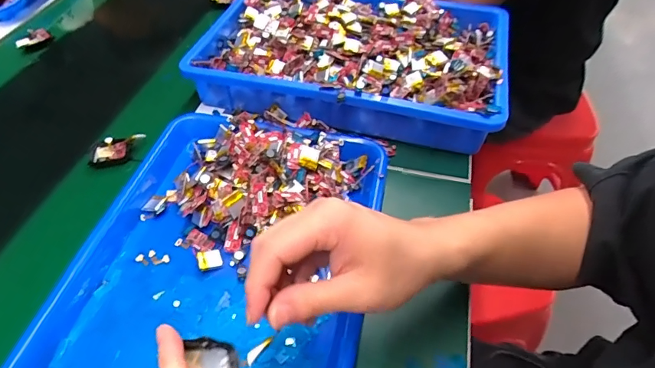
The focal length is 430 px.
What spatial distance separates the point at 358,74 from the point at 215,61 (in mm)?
171

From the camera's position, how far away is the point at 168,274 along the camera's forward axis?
38.4 cm

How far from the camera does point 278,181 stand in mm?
417

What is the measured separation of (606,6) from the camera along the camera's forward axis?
2.509 ft

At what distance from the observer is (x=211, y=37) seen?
558 mm

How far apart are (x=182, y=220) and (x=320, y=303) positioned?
0.713ft

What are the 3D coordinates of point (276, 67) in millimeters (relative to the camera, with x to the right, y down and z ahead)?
(-63, -143, 526)

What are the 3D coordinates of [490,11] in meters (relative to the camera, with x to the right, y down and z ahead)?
(0.213, -0.227, 0.579)

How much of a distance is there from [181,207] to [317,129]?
0.166 m

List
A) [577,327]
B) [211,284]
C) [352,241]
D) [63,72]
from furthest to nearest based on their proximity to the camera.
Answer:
1. [63,72]
2. [577,327]
3. [211,284]
4. [352,241]

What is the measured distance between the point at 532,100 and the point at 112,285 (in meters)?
0.761

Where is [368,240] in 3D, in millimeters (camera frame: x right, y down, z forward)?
(23, 33, 257)

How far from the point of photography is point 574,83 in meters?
0.845

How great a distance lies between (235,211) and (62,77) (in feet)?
5.391

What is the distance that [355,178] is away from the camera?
46.5cm

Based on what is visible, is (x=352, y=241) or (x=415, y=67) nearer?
(x=352, y=241)

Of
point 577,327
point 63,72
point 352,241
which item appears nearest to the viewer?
point 352,241

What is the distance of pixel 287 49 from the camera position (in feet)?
1.821

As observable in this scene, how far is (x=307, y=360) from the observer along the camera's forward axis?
34.2cm

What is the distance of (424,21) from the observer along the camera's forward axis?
22.62 inches

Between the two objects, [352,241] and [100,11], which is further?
[100,11]

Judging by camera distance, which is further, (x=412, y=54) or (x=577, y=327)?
(x=577, y=327)

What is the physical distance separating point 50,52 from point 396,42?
5.244 ft
